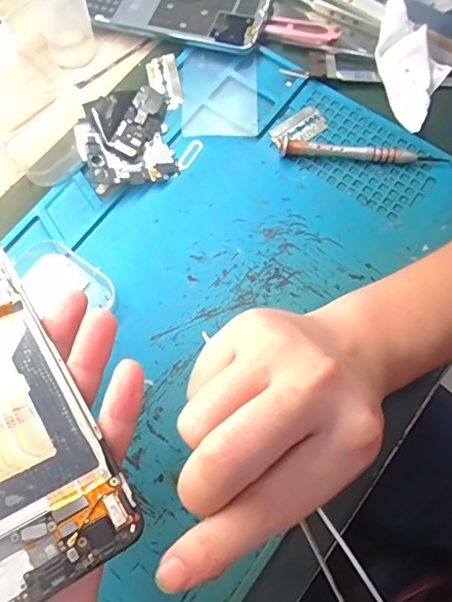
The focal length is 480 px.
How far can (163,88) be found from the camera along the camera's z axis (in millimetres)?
358

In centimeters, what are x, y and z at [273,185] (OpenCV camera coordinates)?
(3.3, -8.0, 34.1)

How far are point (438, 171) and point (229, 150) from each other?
0.147 m

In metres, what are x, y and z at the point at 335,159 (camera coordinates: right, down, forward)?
(0.077, -0.099, 0.348)

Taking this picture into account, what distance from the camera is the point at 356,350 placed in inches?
8.76

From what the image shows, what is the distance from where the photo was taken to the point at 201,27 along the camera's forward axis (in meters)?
0.379

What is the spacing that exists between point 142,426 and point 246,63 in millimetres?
277

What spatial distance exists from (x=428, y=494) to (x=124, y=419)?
17.46 inches

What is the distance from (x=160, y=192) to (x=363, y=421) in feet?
0.722

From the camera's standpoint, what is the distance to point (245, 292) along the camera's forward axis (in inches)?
12.28

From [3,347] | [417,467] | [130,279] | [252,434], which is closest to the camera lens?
[252,434]

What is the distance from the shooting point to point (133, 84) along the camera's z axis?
35.8 centimetres

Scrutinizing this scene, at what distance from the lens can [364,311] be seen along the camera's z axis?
0.815 feet

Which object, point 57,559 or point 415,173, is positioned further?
point 415,173

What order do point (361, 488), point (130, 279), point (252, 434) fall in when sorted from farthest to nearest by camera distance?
point (130, 279) → point (361, 488) → point (252, 434)

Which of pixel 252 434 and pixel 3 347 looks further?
pixel 3 347

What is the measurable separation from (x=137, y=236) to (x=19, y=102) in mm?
144

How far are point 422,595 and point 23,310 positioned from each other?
416 mm

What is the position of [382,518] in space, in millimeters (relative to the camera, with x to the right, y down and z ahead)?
(163, 227, 500)

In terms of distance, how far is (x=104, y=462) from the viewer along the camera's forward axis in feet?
0.606

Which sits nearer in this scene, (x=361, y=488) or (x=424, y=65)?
(x=361, y=488)

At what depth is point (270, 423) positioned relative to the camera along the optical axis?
0.523 feet

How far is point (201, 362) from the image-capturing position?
0.672 ft
